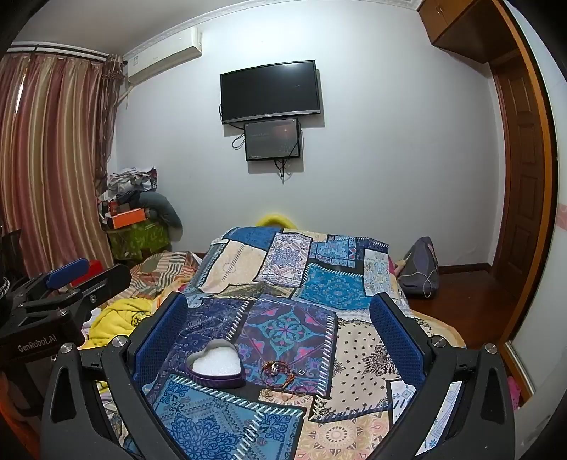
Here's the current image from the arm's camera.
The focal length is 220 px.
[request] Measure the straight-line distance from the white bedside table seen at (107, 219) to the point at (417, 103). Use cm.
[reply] Not visible
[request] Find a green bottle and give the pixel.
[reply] No green bottle in this image
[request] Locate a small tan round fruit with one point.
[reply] Not in this picture
[request] Where in the image do you see the dark bag, and how far from the camera (in cm)?
[reply] (419, 268), 130 cm
